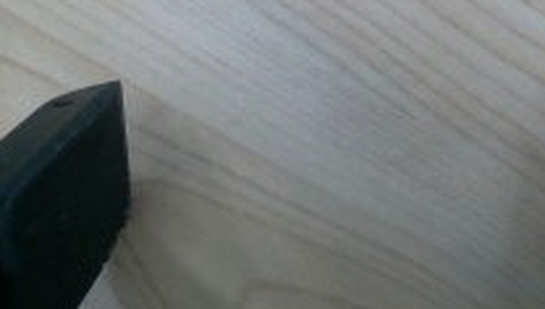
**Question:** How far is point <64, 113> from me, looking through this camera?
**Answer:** 8.1 cm.

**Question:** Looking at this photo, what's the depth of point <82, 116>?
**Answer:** 8.0 cm.

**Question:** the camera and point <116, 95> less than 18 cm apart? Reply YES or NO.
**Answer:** YES.

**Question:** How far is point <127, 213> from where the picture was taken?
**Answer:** 10.7 cm.

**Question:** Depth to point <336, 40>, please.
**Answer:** 11.7 cm.

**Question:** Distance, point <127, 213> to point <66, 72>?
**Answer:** 3.3 cm.

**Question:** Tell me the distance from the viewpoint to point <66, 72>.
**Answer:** 11.7 cm.

